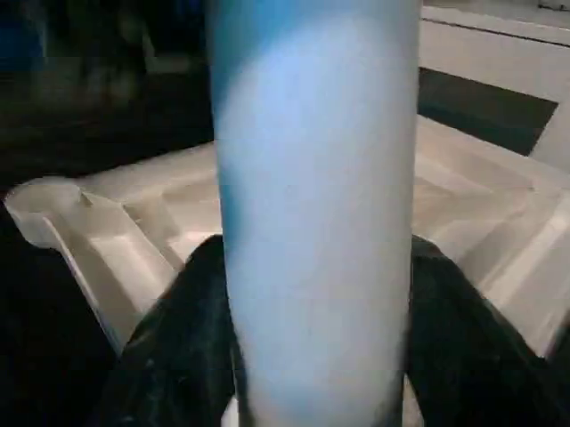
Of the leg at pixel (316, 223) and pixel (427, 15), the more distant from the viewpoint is pixel (427, 15).
